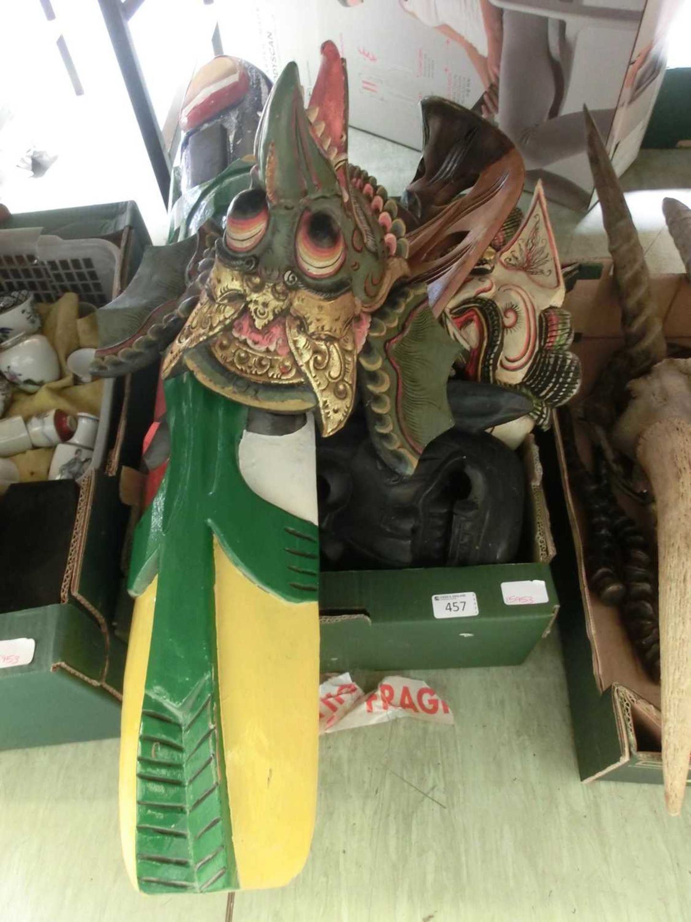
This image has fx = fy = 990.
The distance from the camera to the green cardboard box @ (437,629) exceeds that to the point at (219,432) by 18.9 centimetres.
The image puts the large carved wooden mask @ (297,263) at a depth of 92.4 centimetres.
The camera sees the white sticker with red writing @ (378,703) at a depth of 129.0 centimetres.
The camera is separated from the point at (20,370) by 141.2 centimetres.
Relative to the camera, the point at (330,540) sits at a depth of 118.3 centimetres.
Looking through the camera, the point at (483,160) is about 118.1 centimetres away.
A straight line from the large carved wooden mask @ (297,263) to the green cardboard box @ (437,629) would be 47.5 centimetres long.
